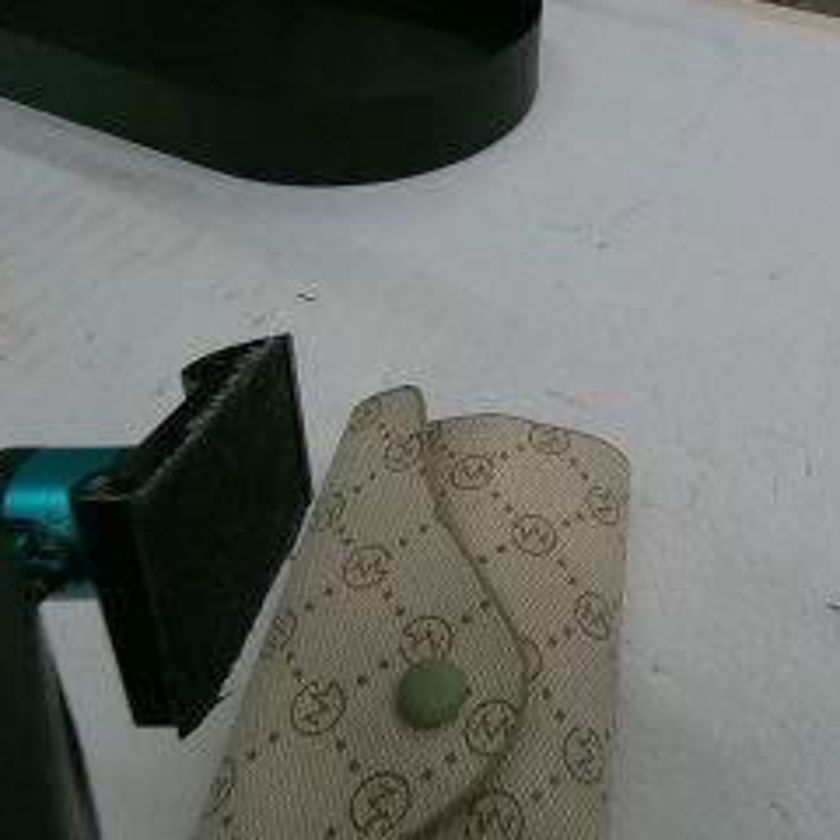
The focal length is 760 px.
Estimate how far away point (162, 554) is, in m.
0.071
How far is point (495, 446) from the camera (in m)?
0.154
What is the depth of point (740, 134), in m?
0.284
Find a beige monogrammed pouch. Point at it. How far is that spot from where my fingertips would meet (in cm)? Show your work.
Where the fingertips would meet: at (591, 463), depth: about 11.2 cm
Beige monogrammed pouch: at (425, 726), depth: about 11.1 cm
Forward = object depth - fingertip depth = 11.1 - 11.2 = -0.1 cm
Right of the fingertips: about -2.4 cm
Down from the fingertips: about 3.8 cm
Distance = sqrt(forward^2 + right^2 + down^2) = sqrt((-0.1)^2 + (-2.4)^2 + 3.8^2) = 4.5 cm
